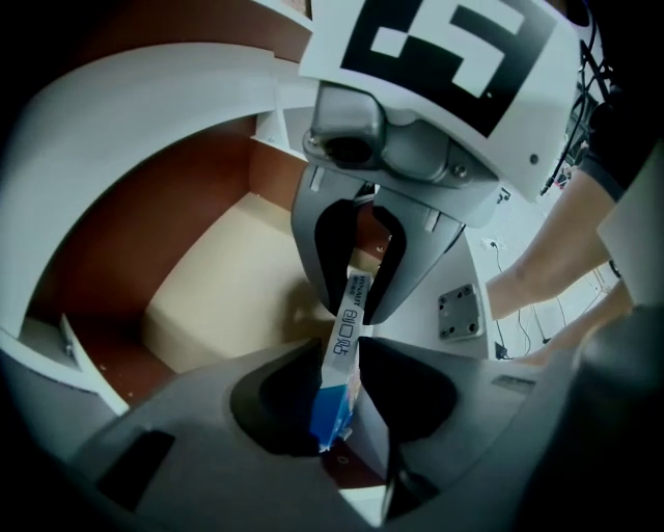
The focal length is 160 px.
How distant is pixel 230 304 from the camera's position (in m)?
0.167

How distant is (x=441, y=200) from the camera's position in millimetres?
82

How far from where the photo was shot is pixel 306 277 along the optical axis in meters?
0.226

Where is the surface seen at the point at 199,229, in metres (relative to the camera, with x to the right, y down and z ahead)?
(-0.186, -0.047, 0.171)

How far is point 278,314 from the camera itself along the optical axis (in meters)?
0.188

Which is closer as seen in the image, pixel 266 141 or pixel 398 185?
pixel 398 185

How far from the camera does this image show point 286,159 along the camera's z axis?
0.184 meters

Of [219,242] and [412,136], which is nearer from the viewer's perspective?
[412,136]

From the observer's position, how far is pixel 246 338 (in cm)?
15.9

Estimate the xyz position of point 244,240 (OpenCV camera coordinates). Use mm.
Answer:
(-134, -34, 208)

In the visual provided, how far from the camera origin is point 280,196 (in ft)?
0.787

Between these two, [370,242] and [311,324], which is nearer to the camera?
[311,324]

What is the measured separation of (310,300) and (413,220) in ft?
0.550

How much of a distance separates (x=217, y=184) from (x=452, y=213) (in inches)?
10.02

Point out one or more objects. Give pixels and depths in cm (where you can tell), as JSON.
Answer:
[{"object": "plaster box", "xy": [351, 311], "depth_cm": 13.4}, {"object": "open drawer", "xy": [156, 218]}]

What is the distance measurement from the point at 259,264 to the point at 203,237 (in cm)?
9.2

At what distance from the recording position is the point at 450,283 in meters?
0.124

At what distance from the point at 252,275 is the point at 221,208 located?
0.116 meters
